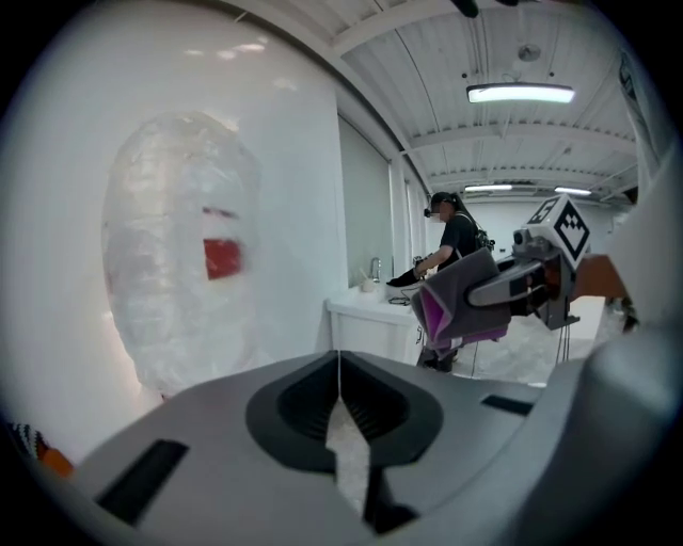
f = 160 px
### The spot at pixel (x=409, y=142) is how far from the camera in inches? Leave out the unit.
82.4

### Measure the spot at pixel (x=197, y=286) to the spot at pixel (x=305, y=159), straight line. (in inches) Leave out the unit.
35.7

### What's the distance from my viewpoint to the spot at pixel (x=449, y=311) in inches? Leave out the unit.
7.3

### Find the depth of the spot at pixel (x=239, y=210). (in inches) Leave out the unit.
9.3

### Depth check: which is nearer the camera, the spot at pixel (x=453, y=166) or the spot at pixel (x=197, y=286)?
spot at pixel (x=197, y=286)

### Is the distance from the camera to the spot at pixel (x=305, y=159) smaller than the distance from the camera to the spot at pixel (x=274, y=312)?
No

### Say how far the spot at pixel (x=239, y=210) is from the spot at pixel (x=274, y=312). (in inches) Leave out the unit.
21.8

